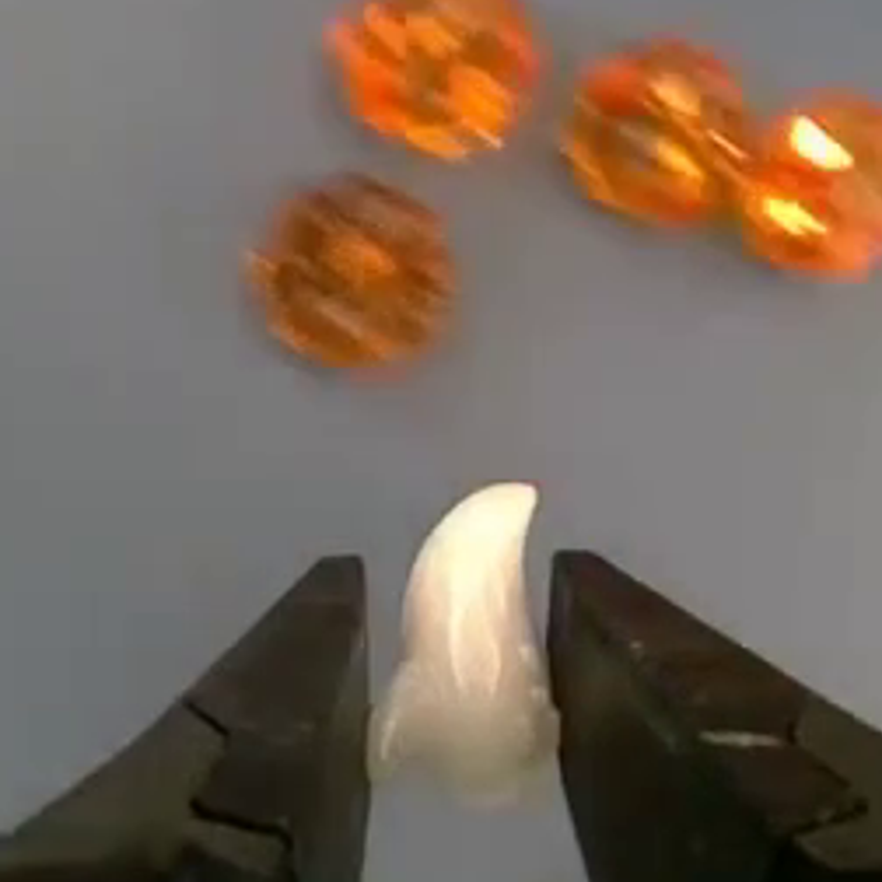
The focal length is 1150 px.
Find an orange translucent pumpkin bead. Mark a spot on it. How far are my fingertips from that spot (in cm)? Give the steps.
Where the fingertips would meet: at (454, 635), depth ~ 10.9 cm
Orange translucent pumpkin bead: at (432, 40), depth ~ 13.6 cm
Ahead = object depth - fingertip depth = 13.6 - 10.9 = 2.7 cm
Right of the fingertips ~ 0.0 cm
Down from the fingertips ~ -6.6 cm
Total distance = sqrt(ahead**2 + right**2 + down**2) = sqrt(2.7**2 + 0.0**2 + (-6.6)**2) = 7.1 cm
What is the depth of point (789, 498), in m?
0.16
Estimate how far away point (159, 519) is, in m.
0.14
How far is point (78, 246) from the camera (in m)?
0.14
